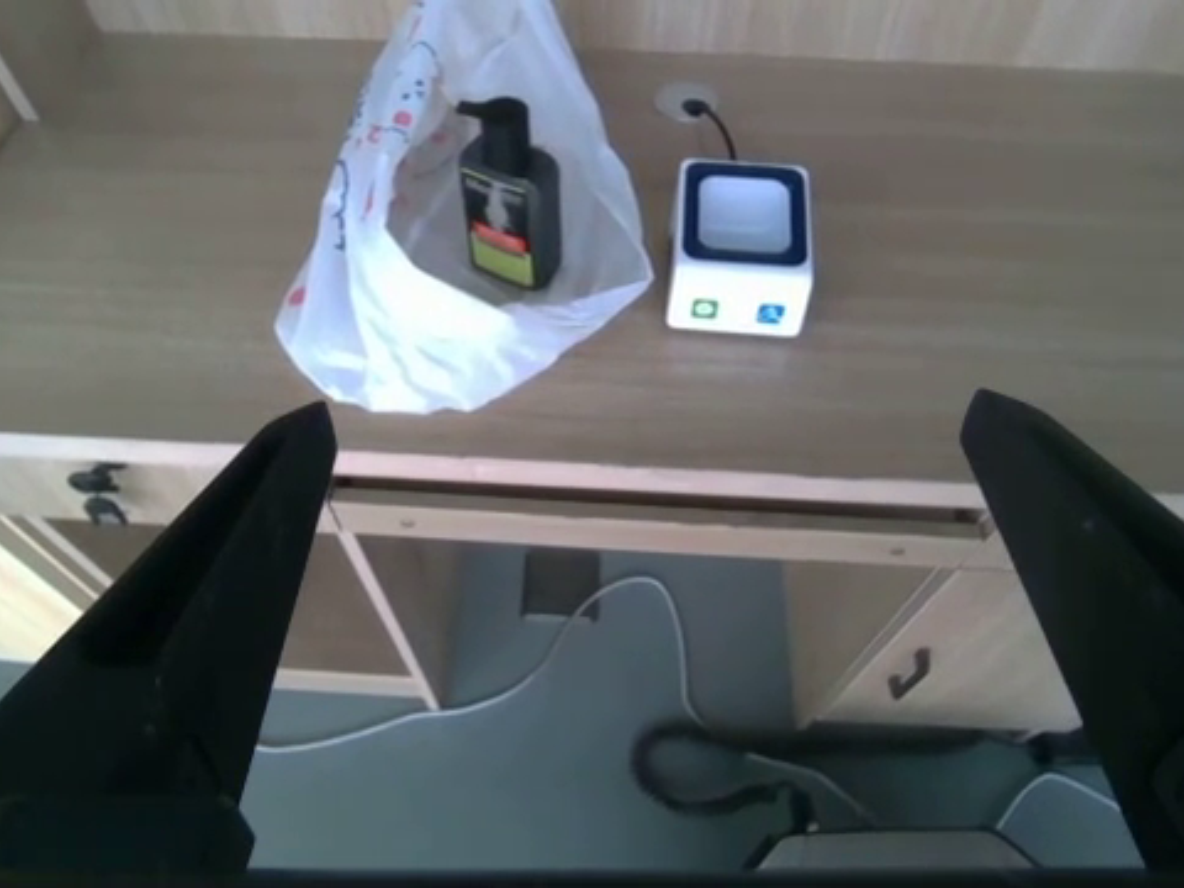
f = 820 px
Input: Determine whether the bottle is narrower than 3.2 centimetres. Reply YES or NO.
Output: NO
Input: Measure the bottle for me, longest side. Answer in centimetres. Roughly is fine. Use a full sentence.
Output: The actual length of the bottle is close to 13 centimetres.
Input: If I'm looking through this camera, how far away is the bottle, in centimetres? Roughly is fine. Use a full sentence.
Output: The camera depth at the bottle is 53 centimetres.
